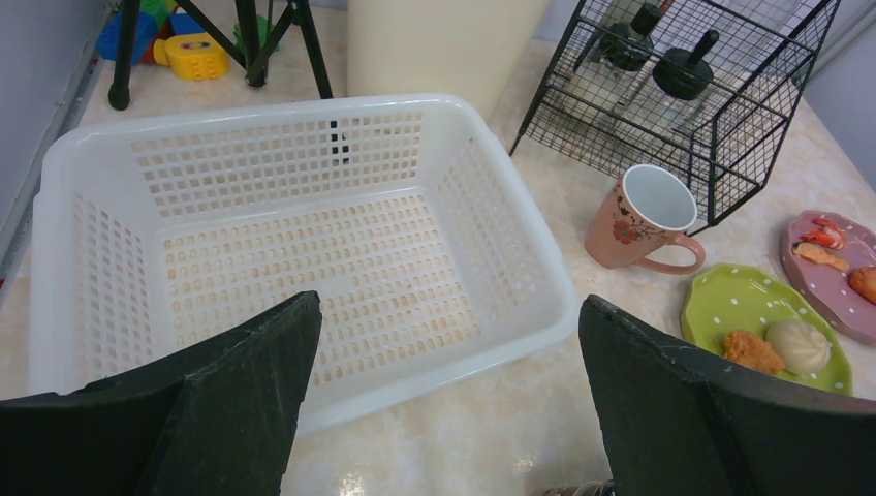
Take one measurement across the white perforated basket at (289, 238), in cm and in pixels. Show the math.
Physical span ≈ 35.4 cm
Opposite edges: (29, 295), (556, 244)
Span in the image = √((556 − 29)² + (295 − 244)²) = 529 px
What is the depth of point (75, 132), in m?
0.32
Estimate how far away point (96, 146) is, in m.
0.32
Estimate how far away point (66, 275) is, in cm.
27.2
